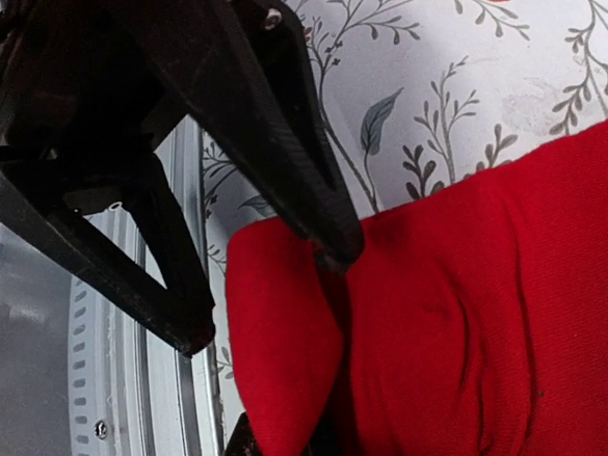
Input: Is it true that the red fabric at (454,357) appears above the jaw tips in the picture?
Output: yes
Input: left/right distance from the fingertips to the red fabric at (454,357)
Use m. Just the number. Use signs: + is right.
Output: +0.043
